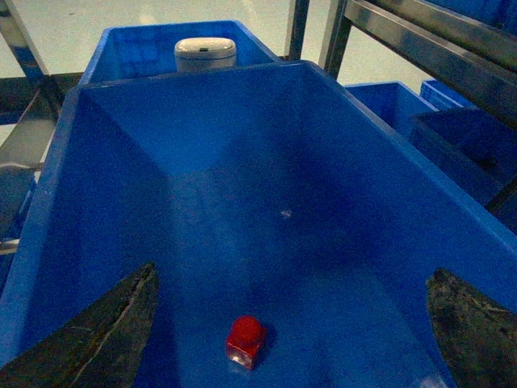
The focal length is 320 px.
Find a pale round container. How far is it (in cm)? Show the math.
Location: (206, 54)
Opposite edges: (175, 56), (236, 50)
Apparent size = √((236 - 175)² + (56 - 50)²) = 61 px
Actual size ≈ 13.4 cm
Depth = focal length × actual size / apparent size = 320 × 13.4 / 61 = 70.3 cm
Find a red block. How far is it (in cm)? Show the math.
Location: (244, 340)
Opposite edges: (229, 333), (261, 348)
Apparent size = √((261 - 229)² + (348 - 333)²) = 35 px
Actual size ≈ 3.4 cm
Depth = focal length × actual size / apparent size = 320 × 3.4 / 35 = 31.1 cm
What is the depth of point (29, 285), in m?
0.20
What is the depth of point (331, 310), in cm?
37.3
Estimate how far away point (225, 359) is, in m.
0.33
